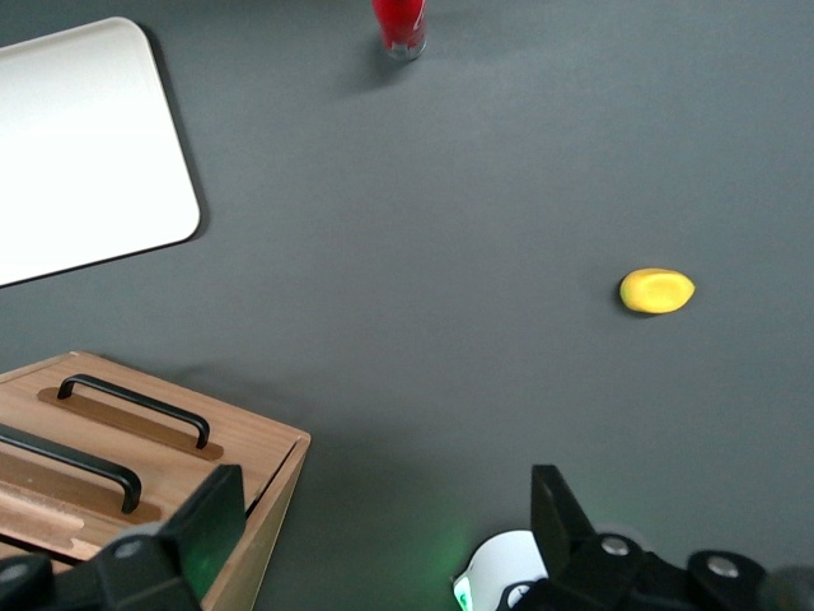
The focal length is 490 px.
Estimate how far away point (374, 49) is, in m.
0.587
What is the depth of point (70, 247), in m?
0.630
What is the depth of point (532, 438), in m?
0.664
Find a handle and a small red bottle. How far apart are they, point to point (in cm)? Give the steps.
Handle: at (80, 378), depth ≈ 52.2 cm
Small red bottle: at (400, 18), depth ≈ 47.6 cm
Offset across the image ≈ 49.8 cm
Depth offset = 52.2 - 47.6 = 4.6 cm
Distance = √(offset across the image² + depth offset²) = √(49.8² + 4.6²) = 50.0 cm
